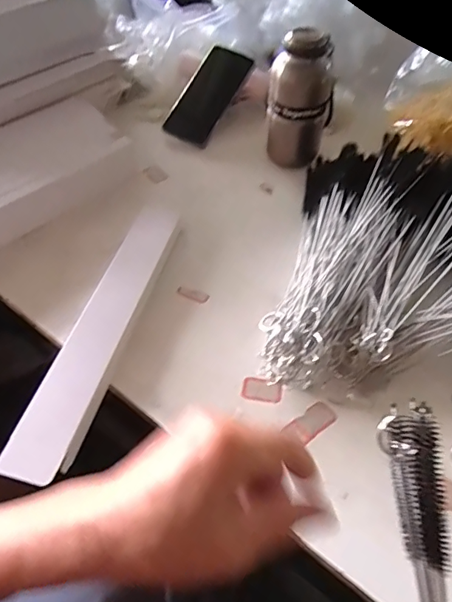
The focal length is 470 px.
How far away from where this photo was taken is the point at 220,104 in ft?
2.244

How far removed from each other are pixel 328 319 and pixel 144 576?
0.896 ft

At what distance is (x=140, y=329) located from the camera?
1.577ft

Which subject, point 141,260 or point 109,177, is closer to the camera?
point 141,260

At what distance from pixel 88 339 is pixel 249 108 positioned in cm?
42.6

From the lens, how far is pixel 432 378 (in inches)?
16.92

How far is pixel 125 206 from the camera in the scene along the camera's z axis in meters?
0.598

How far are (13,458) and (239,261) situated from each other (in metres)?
0.298

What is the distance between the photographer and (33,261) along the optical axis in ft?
1.826

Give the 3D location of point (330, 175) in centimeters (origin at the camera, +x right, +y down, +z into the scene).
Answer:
(12.5, -15.0, 56.6)

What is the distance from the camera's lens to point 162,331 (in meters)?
0.487

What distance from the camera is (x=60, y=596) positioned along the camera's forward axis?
372 mm

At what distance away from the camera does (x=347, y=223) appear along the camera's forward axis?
0.518 meters

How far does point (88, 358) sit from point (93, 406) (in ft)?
0.153

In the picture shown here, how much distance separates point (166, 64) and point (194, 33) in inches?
2.45

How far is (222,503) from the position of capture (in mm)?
246

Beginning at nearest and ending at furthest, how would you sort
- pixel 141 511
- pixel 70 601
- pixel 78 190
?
pixel 141 511
pixel 70 601
pixel 78 190

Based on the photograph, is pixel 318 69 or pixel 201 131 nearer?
pixel 318 69

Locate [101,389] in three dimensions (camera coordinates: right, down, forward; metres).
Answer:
(-0.115, 0.082, 0.436)

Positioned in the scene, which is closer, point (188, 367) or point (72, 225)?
point (188, 367)

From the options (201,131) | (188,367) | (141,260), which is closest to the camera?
(188,367)

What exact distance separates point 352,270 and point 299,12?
0.427 meters

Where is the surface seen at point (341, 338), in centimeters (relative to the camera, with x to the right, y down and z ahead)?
(10.9, 3.5, 44.7)
